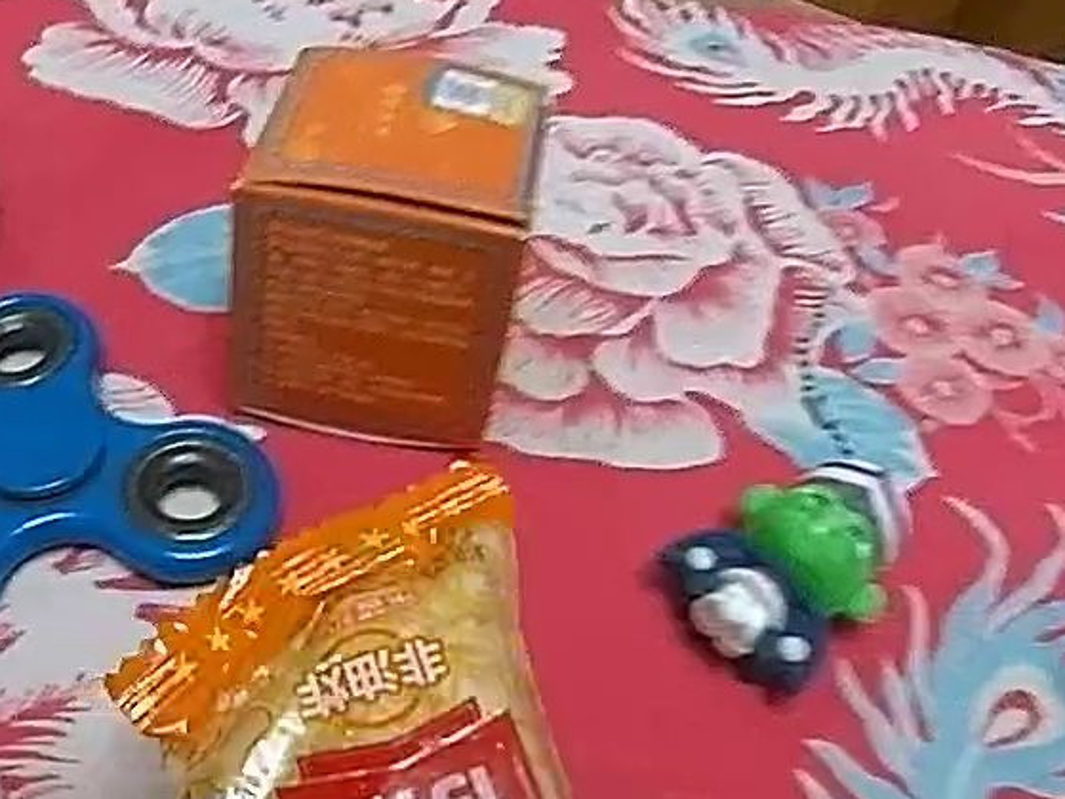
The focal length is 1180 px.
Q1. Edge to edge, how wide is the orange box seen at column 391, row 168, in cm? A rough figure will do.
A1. around 4 centimeters

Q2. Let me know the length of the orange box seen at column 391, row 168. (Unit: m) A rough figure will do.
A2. around 0.06 meters

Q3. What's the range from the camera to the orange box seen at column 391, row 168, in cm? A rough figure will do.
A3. around 16 centimeters

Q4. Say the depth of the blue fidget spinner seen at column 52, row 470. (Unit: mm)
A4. around 176 millimeters

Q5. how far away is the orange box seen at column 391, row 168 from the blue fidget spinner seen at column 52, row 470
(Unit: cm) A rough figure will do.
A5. around 7 centimeters

